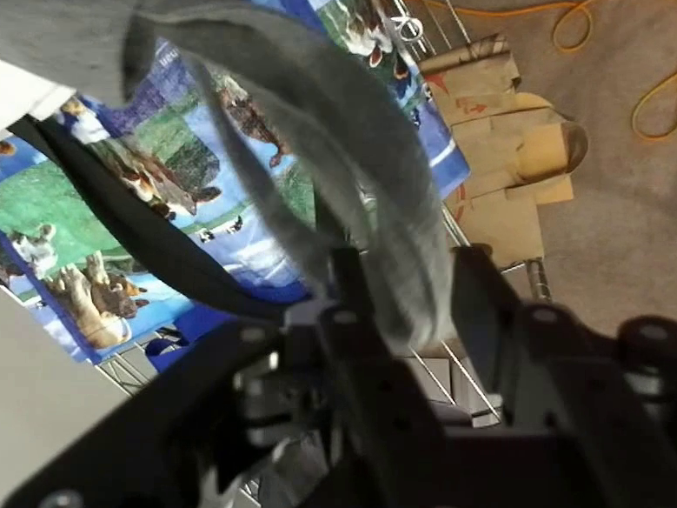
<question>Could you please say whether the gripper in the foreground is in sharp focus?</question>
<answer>No, it is blurry</answer>
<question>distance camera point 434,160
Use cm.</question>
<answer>46.9</answer>
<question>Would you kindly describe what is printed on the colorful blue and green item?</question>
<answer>It is printed with farm animals, including cows, in grassy scenes under a blue sky.</answer>
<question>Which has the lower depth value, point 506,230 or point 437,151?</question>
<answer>point 437,151</answer>
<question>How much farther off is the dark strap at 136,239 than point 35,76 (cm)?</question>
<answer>9.6</answer>
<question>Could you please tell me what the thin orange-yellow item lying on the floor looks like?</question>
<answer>A cord or cable</answer>
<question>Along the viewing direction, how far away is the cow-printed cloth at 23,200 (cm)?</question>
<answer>50.5</answer>
